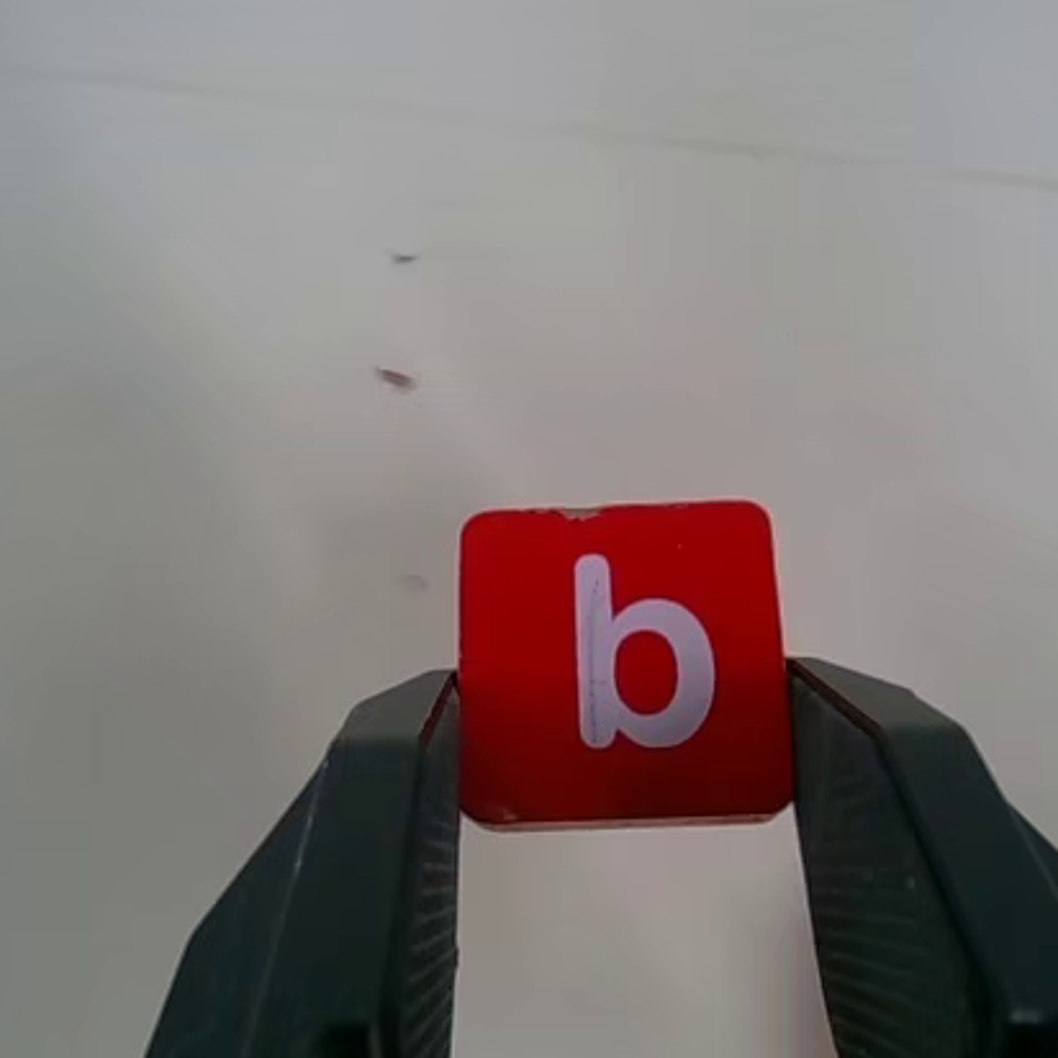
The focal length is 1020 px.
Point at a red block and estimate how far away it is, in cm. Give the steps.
Location: (622, 656)
Opposite edges: (460, 670), (781, 658)
Span in pixels = √((781 − 460)² + (670 − 658)²) = 321 px
Real span ≈ 3.1 cm
Depth = focal length × real span / span in pixels = 1020 × 3.1 / 321 = 9.9 cm
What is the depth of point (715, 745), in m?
0.095
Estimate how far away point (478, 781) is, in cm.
9.6
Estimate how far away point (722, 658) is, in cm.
9.8
